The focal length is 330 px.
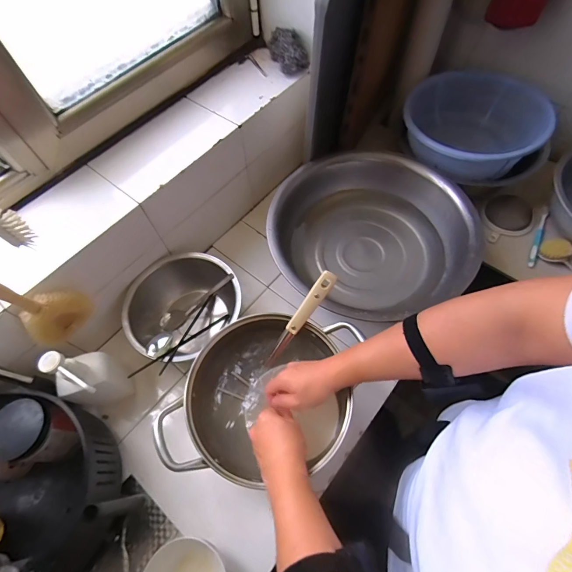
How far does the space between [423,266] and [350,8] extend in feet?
1.59

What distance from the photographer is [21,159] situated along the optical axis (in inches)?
21.31

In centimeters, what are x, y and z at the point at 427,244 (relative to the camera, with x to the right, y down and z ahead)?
(31.0, -9.1, 73.1)

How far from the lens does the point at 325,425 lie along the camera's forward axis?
0.53 m

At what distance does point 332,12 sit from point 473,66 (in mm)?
458

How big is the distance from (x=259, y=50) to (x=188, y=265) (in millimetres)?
524

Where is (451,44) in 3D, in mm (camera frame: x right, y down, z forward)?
(363, -529, 732)

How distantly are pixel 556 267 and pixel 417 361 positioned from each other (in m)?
0.53

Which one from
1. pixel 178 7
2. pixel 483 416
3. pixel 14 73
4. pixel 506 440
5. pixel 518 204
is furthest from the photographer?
pixel 518 204

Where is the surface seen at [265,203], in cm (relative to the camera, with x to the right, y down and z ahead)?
(-5.2, -21.1, 84.8)

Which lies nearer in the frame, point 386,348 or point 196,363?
point 386,348

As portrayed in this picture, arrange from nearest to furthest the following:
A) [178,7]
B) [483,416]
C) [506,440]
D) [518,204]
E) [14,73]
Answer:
[506,440]
[483,416]
[14,73]
[178,7]
[518,204]

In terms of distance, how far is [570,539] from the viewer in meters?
0.20

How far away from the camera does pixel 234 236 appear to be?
0.80 metres

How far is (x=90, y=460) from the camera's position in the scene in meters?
0.48

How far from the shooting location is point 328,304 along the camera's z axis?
577 millimetres

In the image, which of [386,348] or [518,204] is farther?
[518,204]

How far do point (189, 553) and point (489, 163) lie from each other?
0.89 metres

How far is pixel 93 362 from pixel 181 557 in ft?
1.09

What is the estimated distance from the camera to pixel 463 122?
2.769 feet

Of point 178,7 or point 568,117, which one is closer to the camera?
point 178,7

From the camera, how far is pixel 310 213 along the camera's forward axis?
819 mm

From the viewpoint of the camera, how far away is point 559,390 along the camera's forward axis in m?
0.27
